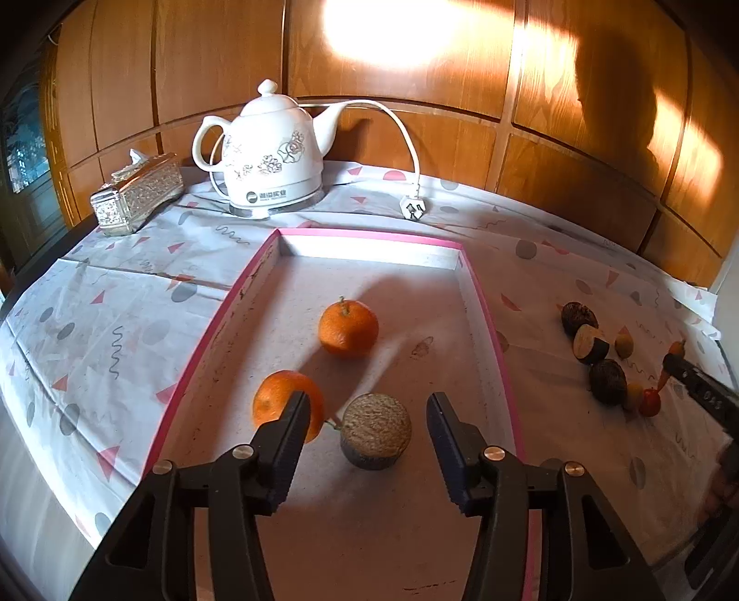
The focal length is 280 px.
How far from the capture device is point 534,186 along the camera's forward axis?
1.307ft

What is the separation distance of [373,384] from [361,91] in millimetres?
464

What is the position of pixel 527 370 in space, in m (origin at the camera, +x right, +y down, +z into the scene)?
(0.127, 0.038, 0.197)

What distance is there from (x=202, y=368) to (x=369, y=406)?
0.359 ft

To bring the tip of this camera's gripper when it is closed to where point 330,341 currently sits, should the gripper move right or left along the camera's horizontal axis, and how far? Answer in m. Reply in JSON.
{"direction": "left", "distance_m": 0.022}

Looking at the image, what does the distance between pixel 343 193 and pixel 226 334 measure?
323mm

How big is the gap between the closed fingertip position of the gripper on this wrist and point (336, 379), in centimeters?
5.5

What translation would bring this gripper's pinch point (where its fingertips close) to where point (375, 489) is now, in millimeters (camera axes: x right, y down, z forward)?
(5, 54, 2)

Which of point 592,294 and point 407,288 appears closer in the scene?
point 407,288

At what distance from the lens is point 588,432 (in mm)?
158

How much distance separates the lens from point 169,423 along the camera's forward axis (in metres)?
0.12

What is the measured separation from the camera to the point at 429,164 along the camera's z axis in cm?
43.2

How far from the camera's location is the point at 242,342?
0.648ft

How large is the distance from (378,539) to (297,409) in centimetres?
8.4

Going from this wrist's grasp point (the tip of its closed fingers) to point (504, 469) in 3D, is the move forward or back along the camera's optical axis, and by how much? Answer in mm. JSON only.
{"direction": "back", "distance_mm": 63}

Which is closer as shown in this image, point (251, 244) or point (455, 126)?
point (251, 244)

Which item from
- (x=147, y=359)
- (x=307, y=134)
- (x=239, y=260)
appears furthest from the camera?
(x=307, y=134)

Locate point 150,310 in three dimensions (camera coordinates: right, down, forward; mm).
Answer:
(-215, -11, 221)

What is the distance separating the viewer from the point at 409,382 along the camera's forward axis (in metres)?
0.18

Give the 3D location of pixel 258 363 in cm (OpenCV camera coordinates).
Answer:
(-7.5, 2.9, 18.5)

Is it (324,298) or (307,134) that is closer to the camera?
(324,298)

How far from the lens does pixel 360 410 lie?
0.444ft

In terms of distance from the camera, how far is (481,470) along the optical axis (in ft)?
0.23

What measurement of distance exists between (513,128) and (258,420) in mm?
527

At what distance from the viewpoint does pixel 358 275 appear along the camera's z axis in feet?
0.85

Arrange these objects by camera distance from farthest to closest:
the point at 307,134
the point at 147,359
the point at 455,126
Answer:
1. the point at 455,126
2. the point at 307,134
3. the point at 147,359

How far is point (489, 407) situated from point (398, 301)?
0.379ft
